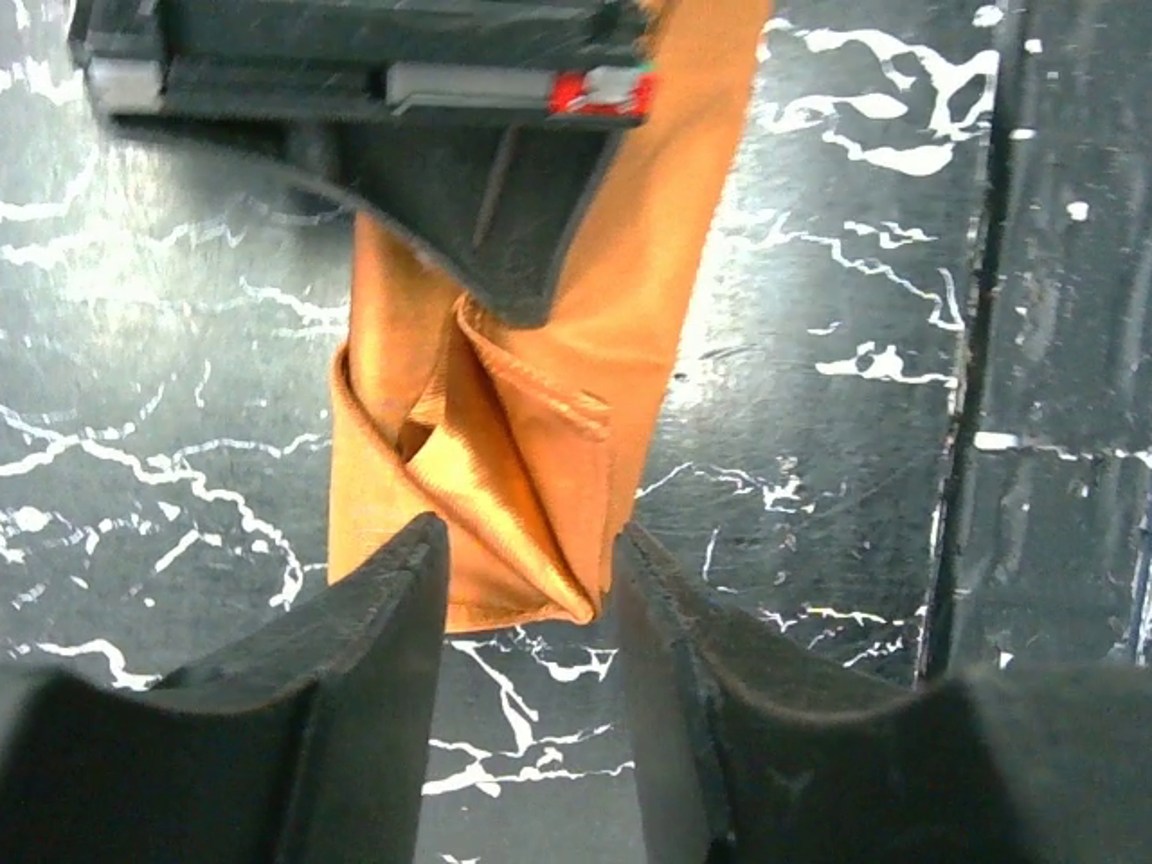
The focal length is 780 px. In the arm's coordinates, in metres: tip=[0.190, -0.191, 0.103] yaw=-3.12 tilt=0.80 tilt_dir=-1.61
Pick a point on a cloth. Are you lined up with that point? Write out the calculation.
Cloth: at (497, 418)
Spot straight below the gripper: (514, 490)
Error right in the picture: about -0.005 m
Error up in the picture: about 0.018 m
Picture right, in the arm's axes = (cos(yaw), sin(yaw)) = (cos(-3.12), sin(-3.12)) = (-1.000, -0.022)
Picture up, in the arm's axes = (-sin(yaw), cos(yaw)) = (0.022, -1.000)
Move = error right * picture right + error up * picture up = -0.005 * (-1.000, -0.022) + 0.018 * (0.022, -1.000) = (0.005, -0.018) m
Target = tip + move = (0.190, -0.191) + (0.005, -0.018) = (0.195, -0.209) m
Length of the move = sqrt(0.005^2 + (-0.018)^2) = 0.019 m
Lined up (within 0.02 m)? 0.019 < 0.02, so yes
